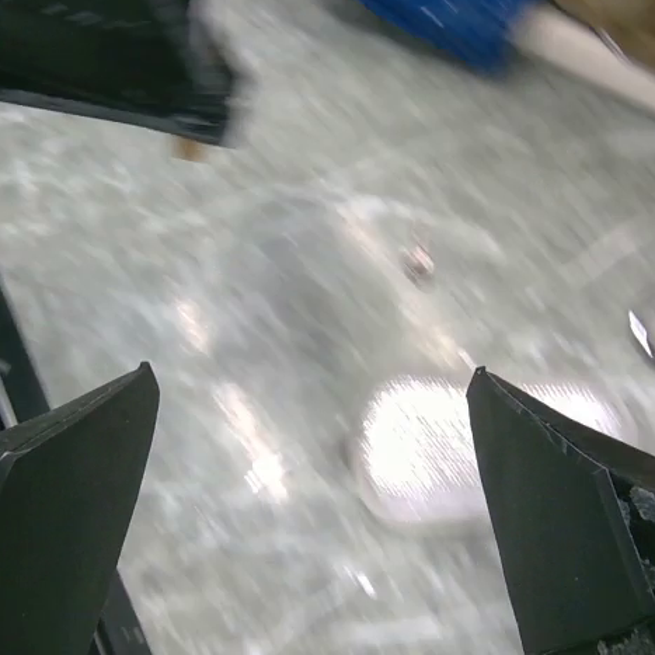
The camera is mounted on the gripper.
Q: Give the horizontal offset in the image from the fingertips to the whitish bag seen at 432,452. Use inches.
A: 2.5 inches to the right
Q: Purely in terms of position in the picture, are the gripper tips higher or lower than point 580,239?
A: lower
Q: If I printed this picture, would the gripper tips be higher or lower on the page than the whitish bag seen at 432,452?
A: higher
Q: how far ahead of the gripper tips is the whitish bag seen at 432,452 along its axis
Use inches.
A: 2.3 inches
